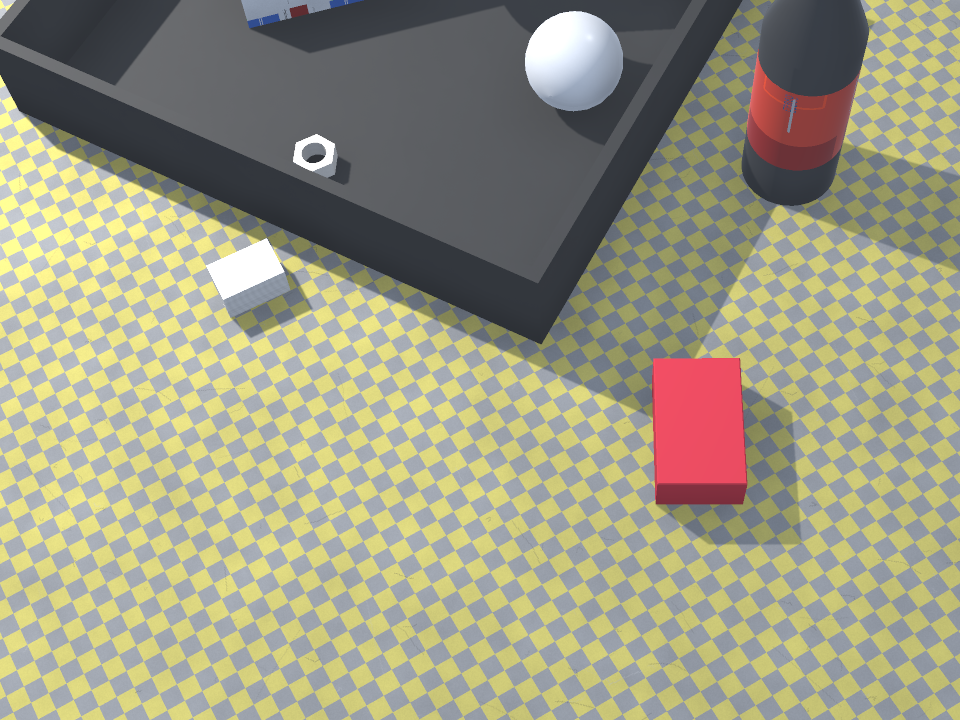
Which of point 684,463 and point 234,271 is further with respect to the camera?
point 234,271

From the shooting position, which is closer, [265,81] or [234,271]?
[234,271]

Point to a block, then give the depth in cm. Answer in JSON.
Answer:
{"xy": [698, 431], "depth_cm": 91.7}

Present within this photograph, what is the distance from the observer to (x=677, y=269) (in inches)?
39.48

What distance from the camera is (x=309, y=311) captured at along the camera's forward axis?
1.00 m

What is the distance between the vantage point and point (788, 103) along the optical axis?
0.93 m

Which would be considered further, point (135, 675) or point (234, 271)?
point (234, 271)

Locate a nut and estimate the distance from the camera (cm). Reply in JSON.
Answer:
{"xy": [316, 148], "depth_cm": 105.0}

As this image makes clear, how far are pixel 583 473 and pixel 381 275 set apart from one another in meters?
0.19

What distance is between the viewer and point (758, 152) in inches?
38.92

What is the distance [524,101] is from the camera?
3.495ft

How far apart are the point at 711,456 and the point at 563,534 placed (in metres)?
0.10

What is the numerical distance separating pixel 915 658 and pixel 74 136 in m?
0.63

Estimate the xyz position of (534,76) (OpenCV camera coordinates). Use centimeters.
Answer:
(3.5, -18.1, 102.5)

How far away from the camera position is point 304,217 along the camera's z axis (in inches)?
39.47

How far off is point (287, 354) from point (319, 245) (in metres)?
0.08

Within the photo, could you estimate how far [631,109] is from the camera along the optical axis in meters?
0.97

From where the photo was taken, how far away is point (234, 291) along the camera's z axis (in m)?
0.99

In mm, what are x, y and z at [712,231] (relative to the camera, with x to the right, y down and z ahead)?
(147, -81, 1014)
